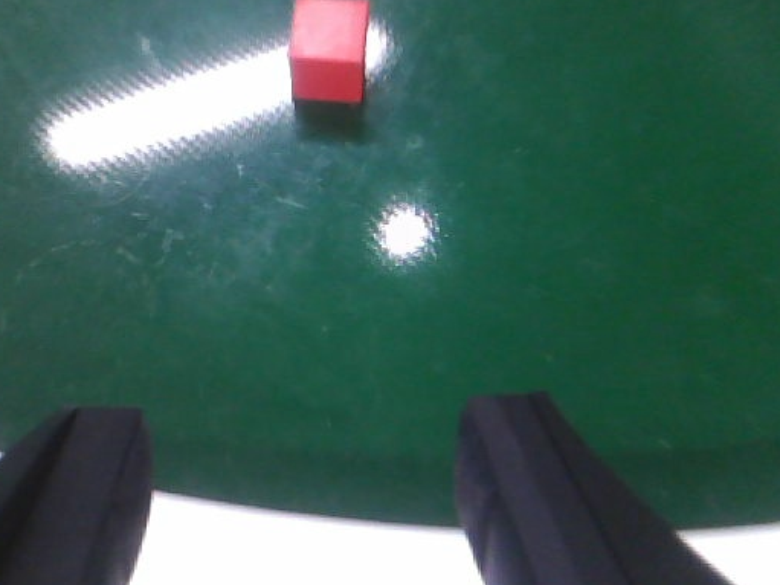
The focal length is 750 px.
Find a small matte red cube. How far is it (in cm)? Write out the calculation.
Pixel: (328, 32)
Edges: (291, 46), (364, 50)
Size in the image = sqrt((364 - 291)^2 + (50 - 46)^2) = 73 px
Real size: about 3.3 cm
Depth = focal length * real size / size in the image = 750 * 3.3 / 73 = 33.9 cm
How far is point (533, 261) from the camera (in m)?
0.335
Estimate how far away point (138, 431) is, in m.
0.106
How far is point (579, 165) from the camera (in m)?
0.350
